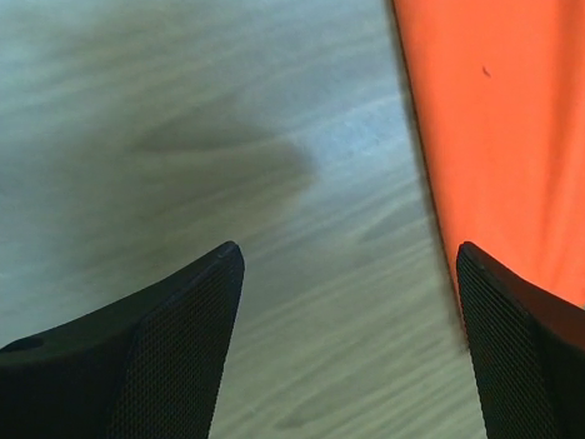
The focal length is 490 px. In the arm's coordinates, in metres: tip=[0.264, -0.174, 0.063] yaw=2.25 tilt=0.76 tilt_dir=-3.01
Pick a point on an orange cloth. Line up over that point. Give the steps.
Orange cloth: at (570, 14)
Where the gripper would land: (293, 209)
Offset right in the image ≈ 0.135 m
Offset up in the image ≈ 0.078 m
Image right, in the arm's axes = (cos(yaw), sin(yaw)) = (cos(2.25), sin(2.25)) = (-0.628, 0.778)
Image up, in the arm's axes = (-sin(yaw), cos(yaw)) = (-0.778, -0.628)
Move = offset right × image right + offset up × image up = 0.135 × (-0.628, 0.778) + 0.078 × (-0.778, -0.628) = (-0.145, 0.056) m
Target = tip + move = (0.264, -0.174) + (-0.145, 0.056) = (0.119, -0.118) m
Length of the move = √((-0.145)² + 0.056²) = 0.155 m
Lined up to begin with (within 0.02 m)? 0.155 ≥ 0.02, so no
